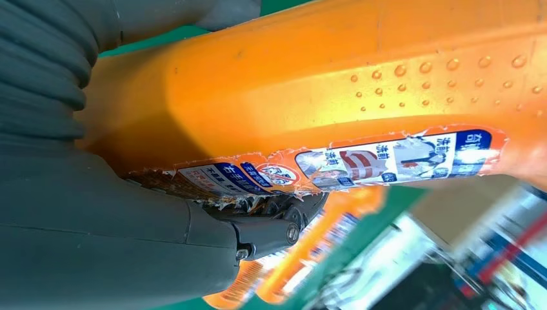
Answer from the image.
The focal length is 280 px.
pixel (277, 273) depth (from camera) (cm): 40
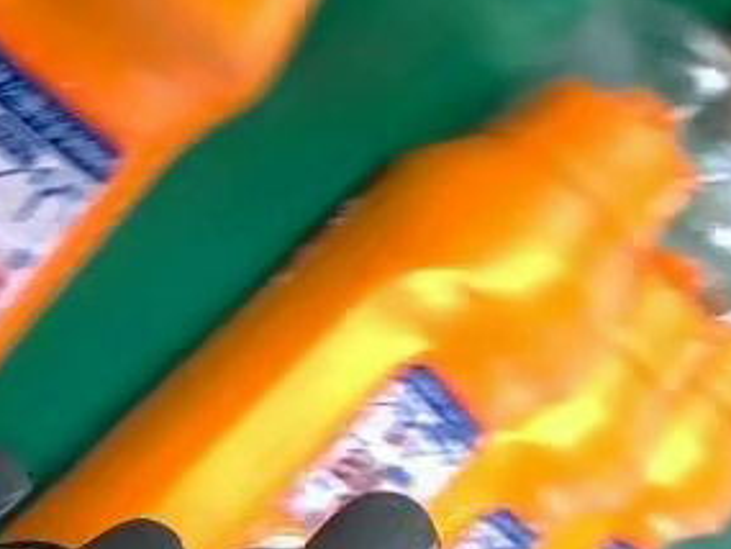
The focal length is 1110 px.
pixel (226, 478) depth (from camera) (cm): 29
